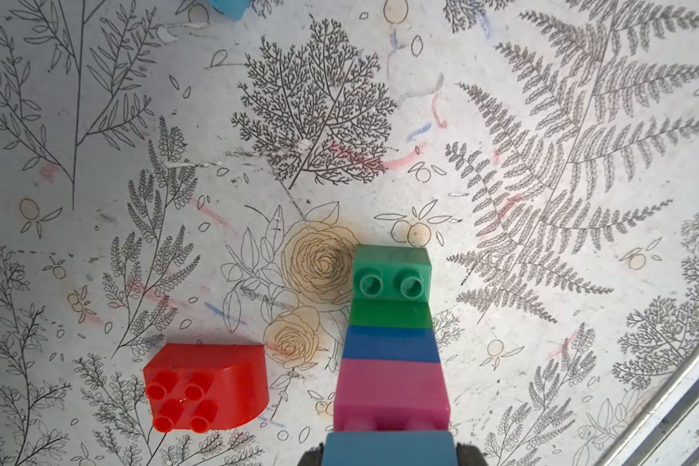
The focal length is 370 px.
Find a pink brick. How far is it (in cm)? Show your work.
Location: (391, 395)
Endpoints: (335, 395), (447, 395)
Size in pixels = 447 - 335 = 112 px
Real size: about 3.1 cm
Depth = focal length * real size / size in pixels = 370 * 3.1 / 112 = 10.2 cm
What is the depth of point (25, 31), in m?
0.14
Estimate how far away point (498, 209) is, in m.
0.16
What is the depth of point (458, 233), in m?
0.16
